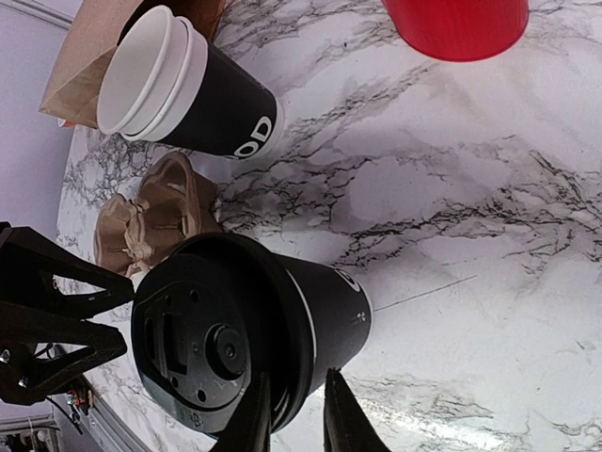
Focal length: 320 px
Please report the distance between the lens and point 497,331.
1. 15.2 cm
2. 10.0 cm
1
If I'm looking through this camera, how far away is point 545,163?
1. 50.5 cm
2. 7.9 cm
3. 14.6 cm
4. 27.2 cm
3
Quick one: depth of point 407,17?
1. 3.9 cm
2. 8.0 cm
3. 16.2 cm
3
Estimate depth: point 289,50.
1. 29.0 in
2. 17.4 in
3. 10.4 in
3
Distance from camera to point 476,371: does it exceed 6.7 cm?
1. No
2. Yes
2
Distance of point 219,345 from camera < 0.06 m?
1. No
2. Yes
1
